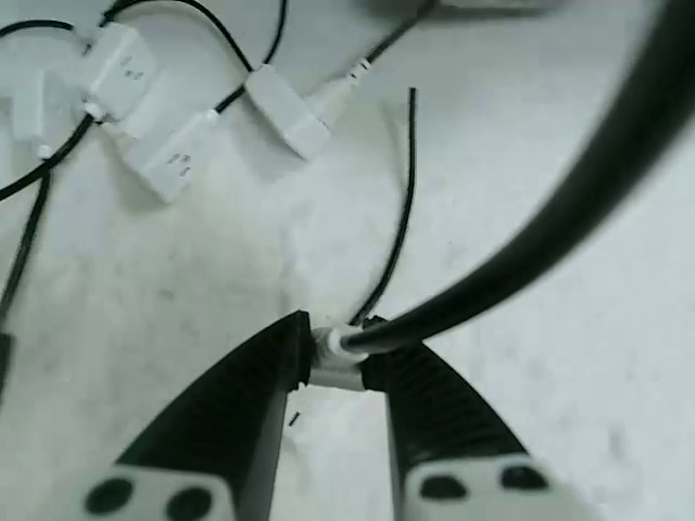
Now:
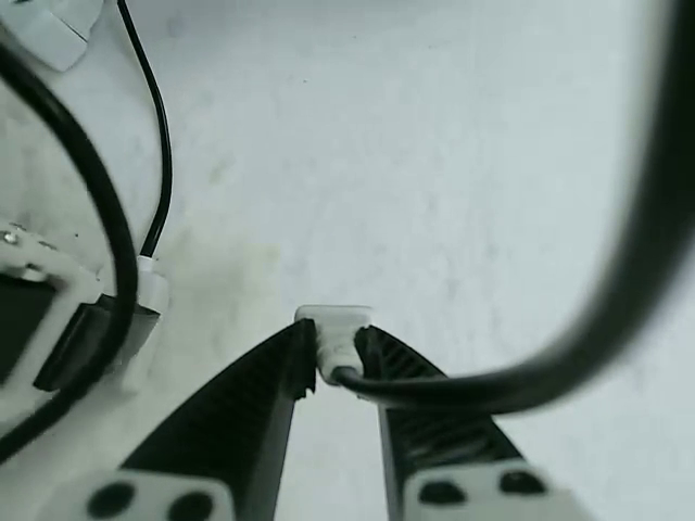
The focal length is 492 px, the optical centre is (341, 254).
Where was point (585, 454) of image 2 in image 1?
out of view
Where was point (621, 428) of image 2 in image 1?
out of view
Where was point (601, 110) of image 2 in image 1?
out of view
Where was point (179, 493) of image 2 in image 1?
on the gripper
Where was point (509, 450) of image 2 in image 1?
on the gripper
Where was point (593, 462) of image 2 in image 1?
out of view
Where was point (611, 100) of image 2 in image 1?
out of view
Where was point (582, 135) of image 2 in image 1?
out of view
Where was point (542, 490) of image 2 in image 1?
on the gripper
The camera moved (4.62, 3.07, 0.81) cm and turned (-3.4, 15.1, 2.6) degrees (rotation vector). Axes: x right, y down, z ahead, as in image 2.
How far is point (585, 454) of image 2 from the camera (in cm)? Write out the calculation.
Match in image 1: out of view, so can't triangulate
Depth ~ 22.4 cm
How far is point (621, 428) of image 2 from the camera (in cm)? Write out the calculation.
Match in image 1: out of view, so can't triangulate
Depth ~ 22.8 cm
